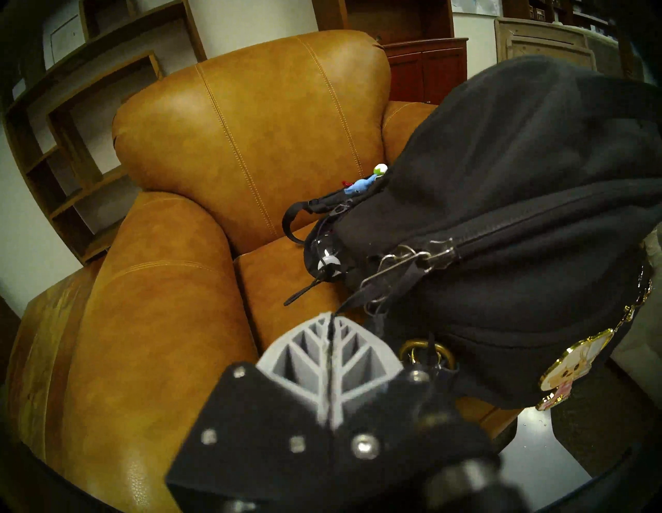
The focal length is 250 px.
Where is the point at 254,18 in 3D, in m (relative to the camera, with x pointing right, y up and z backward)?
(-0.429, 1.357, -1.206)

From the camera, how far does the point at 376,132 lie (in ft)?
2.296

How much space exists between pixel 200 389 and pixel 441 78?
6.701 feet

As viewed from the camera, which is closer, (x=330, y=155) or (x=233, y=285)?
(x=233, y=285)

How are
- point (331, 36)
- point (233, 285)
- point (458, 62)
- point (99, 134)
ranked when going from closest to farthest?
point (233, 285) < point (331, 36) < point (99, 134) < point (458, 62)

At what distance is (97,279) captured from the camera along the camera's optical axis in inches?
14.08

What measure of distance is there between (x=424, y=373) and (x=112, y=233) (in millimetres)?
1756

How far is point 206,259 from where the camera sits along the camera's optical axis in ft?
1.367

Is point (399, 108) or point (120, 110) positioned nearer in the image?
point (120, 110)

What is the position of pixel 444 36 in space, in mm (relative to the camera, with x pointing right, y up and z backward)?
(823, 1559, -1498)

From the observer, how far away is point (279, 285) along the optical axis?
47.2cm

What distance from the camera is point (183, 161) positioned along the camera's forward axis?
1.827 feet

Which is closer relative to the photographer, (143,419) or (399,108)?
(143,419)

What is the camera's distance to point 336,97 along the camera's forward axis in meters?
0.621

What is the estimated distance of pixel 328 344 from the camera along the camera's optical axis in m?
0.098

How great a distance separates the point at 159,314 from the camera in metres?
0.277

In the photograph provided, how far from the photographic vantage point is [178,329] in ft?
0.876

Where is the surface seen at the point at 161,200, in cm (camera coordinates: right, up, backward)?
(-39.7, 12.9, -55.7)

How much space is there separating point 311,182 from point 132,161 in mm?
464

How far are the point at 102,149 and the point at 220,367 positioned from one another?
64.76 inches

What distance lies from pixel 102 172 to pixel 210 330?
1.607m

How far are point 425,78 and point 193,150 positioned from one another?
1.573 metres

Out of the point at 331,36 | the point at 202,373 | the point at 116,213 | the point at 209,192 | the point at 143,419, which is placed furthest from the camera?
the point at 116,213
